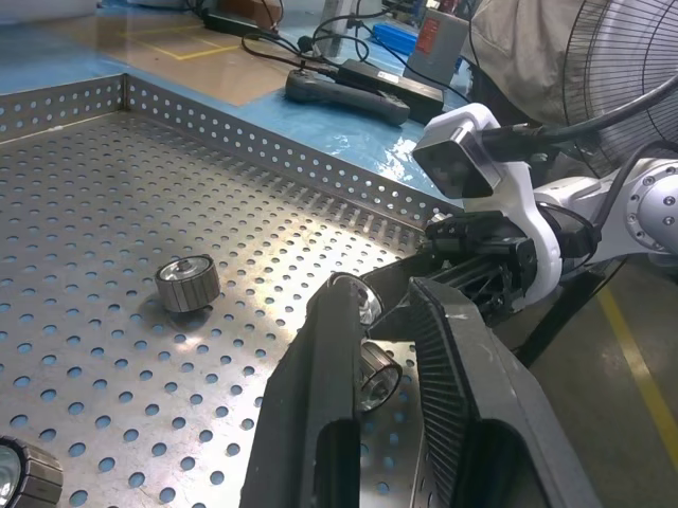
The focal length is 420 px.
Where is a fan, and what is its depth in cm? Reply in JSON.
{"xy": [622, 47], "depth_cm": 62.0}
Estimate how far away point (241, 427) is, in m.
0.200
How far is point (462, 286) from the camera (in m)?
0.191
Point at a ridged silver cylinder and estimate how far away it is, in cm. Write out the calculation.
Position in the image: (186, 280)
Edges: (159, 292), (218, 276)
Size in pixels = √((218 − 159)² + (292 − 276)²) = 61 px
Physical size ≈ 3.2 cm
Distance from the camera = focal length × physical size / size in pixels = 420 × 3.2 / 61 = 22.0 cm
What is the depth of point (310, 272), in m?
0.309
